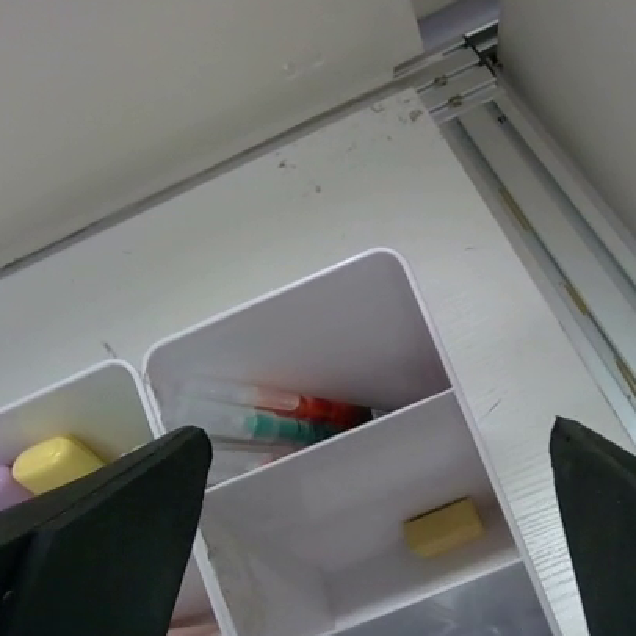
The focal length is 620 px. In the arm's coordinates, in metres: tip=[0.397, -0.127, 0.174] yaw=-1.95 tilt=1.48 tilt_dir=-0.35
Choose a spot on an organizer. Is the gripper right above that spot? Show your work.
Organizer: pixel (306, 572)
Where the gripper would land: (483, 589)
Offset right in the image ≈ -0.071 m
Offset up in the image ≈ 0.006 m
Image right, in the arm's axes = (cos(yaw), sin(yaw)) = (cos(-1.95), sin(-1.95)) = (-0.370, -0.929)
Image up, in the arm's axes = (-sin(yaw), cos(yaw)) = (0.929, -0.370)
Move = offset right × image right + offset up × image up = -0.071 × (-0.370, -0.929) + 0.006 × (0.929, -0.370) = (0.032, 0.064) m
New position = tip + move = (0.397, -0.127) + (0.032, 0.064) = (0.429, -0.063) m
Length of the move = √(0.032² + 0.064²) = 0.072 m
Lined up (within 0.02 m)? 0.072 ≥ 0.02, so no
